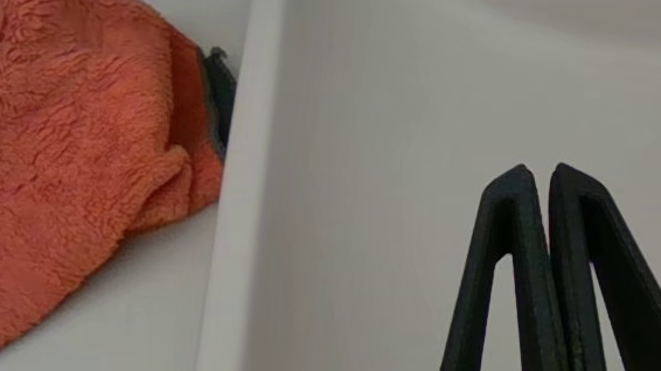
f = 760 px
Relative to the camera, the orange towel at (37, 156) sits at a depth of 32.2 centimeters.
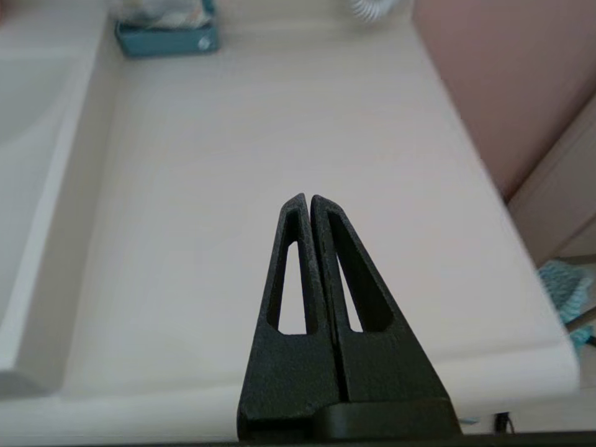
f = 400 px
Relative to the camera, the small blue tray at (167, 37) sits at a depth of 46.7 centimeters.
